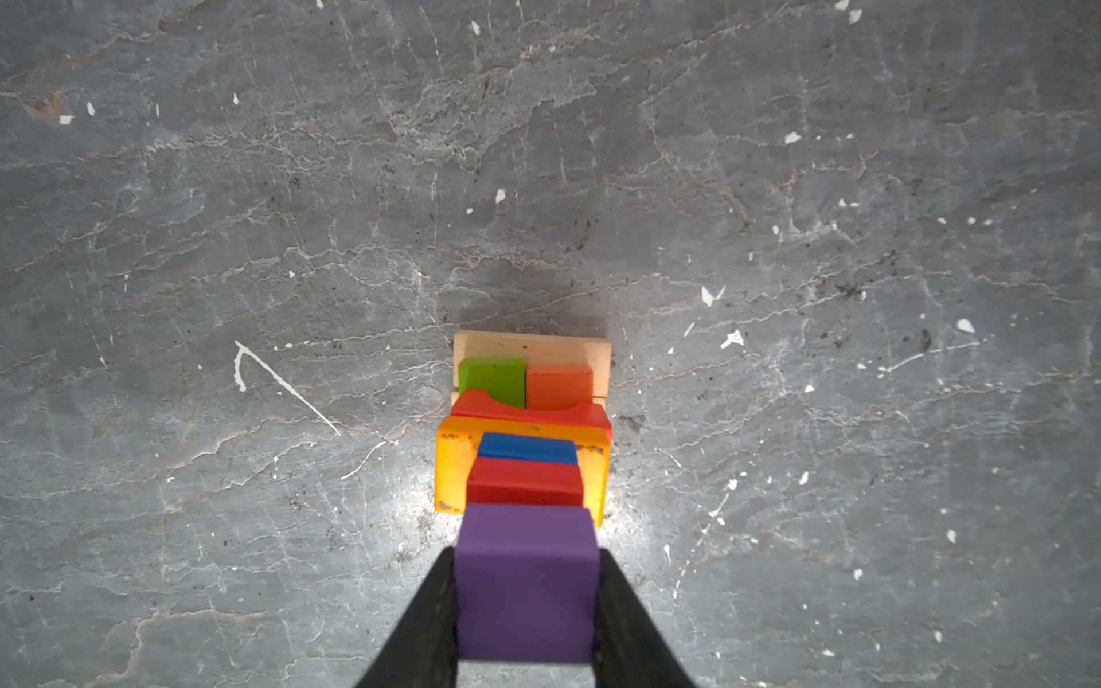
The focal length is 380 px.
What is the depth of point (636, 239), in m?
0.186
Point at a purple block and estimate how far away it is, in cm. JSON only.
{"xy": [525, 550], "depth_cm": 8.0}
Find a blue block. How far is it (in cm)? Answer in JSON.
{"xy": [499, 445], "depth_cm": 11.6}
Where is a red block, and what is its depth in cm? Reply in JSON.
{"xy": [502, 481], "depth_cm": 9.8}
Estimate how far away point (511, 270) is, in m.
0.191
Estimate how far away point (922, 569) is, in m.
0.206
